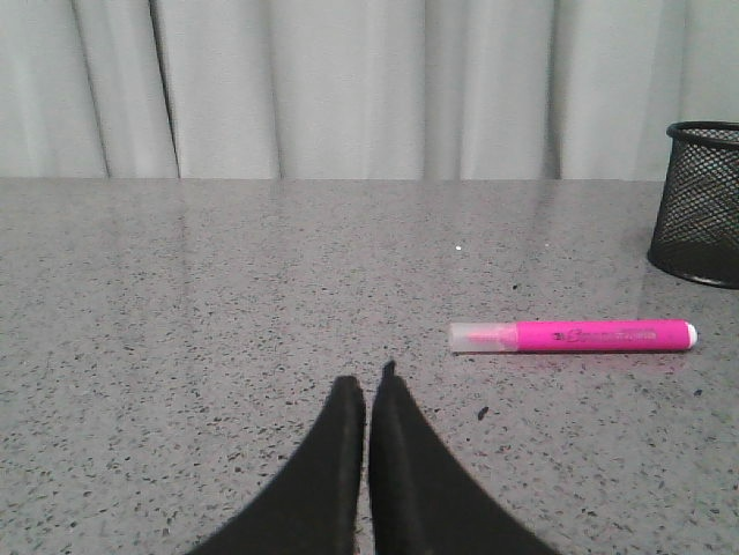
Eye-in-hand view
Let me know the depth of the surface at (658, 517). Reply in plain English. Roughly 20.7 centimetres.
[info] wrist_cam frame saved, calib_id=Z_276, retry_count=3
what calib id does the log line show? the calib id in the log is Z_276.
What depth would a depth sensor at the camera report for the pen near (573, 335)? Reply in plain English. It's about 30.2 centimetres away.
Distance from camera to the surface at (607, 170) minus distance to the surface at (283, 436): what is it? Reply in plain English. Just about 40.0 centimetres.
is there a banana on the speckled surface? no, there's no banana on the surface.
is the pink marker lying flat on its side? yes, the pink marker is lying on its side.
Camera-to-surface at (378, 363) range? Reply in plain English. It's roughly 29.3 centimetres from the lens.
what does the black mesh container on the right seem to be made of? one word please metal
